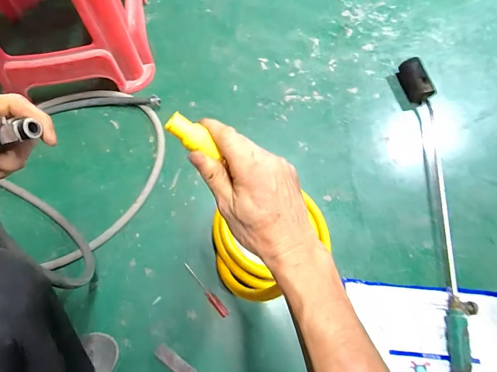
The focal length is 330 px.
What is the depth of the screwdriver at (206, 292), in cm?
62.6
